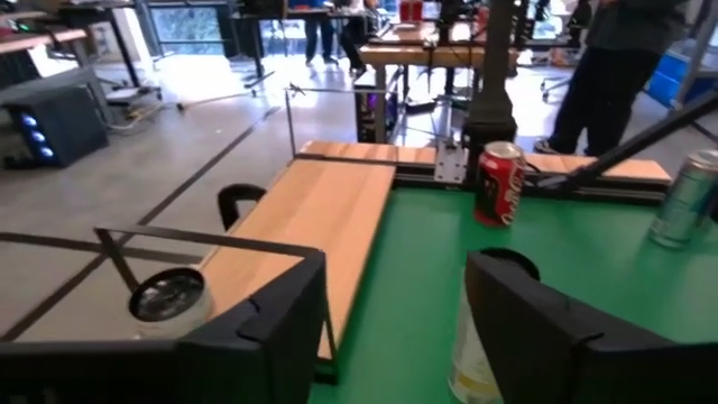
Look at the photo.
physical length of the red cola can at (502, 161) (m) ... 0.137
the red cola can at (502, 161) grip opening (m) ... 0.068
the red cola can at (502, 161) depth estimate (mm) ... 544
